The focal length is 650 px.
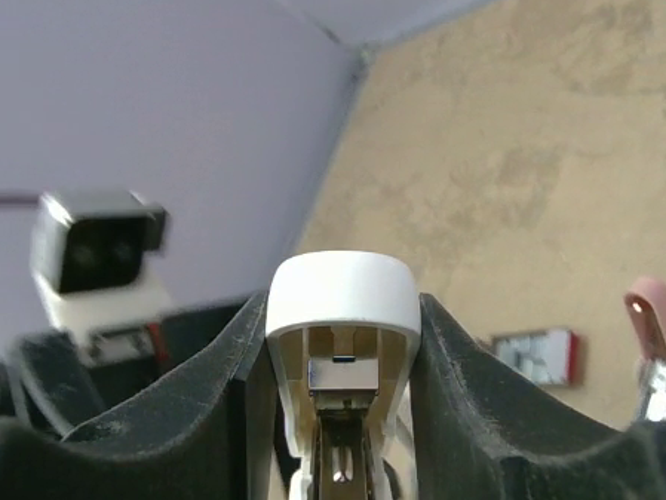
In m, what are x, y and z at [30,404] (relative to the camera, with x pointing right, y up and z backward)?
(-0.112, -0.057, -0.242)

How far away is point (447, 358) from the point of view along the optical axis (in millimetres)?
102

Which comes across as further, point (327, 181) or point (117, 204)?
point (327, 181)

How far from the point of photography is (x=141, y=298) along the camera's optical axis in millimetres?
306

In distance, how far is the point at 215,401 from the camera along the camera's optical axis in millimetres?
85

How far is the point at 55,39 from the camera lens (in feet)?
2.56

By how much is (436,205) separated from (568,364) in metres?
0.25

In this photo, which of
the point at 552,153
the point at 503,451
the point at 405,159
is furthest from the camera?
the point at 405,159

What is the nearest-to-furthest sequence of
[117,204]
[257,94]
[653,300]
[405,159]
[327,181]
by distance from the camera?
[117,204] < [653,300] < [405,159] < [327,181] < [257,94]

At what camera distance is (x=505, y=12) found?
69.7 centimetres

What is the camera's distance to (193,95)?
0.87 m

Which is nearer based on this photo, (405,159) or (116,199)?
(116,199)

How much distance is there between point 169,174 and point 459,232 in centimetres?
42.6

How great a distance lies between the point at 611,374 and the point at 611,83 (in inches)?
9.88

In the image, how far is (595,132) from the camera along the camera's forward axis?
0.52 m

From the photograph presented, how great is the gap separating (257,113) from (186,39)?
5.42 inches

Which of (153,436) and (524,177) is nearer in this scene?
(153,436)

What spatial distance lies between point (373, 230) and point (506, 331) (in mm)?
251

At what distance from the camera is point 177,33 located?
0.86 m

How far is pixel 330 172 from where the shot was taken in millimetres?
870

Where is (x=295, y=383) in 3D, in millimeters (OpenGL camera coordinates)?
(-8, -27, -134)

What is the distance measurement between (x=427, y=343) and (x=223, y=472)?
4.6cm

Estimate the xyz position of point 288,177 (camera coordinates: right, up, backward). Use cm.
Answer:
(-6.4, 10.7, -94.7)
